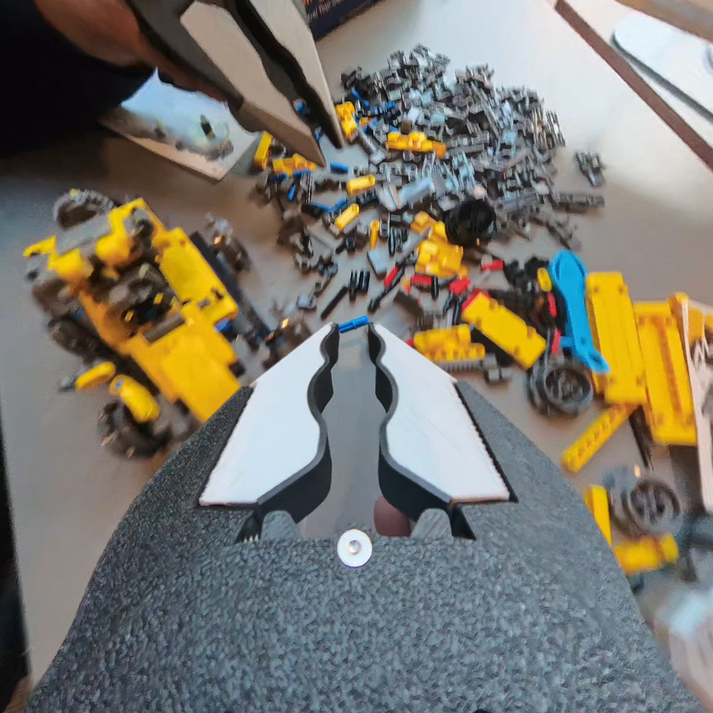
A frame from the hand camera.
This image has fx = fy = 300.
What's the camera depth reading for the spot at (522, 515), in inches?
2.4 inches

What's the camera depth reading for the spot at (288, 423), in inches?
3.2 inches

What's the camera depth reading for the spot at (643, 98), in inches?
11.0 inches

What's the camera depth reading for the spot at (35, 661), in inches?
6.4 inches

What's the camera depth reading for the spot at (307, 262), in inches?
8.9 inches

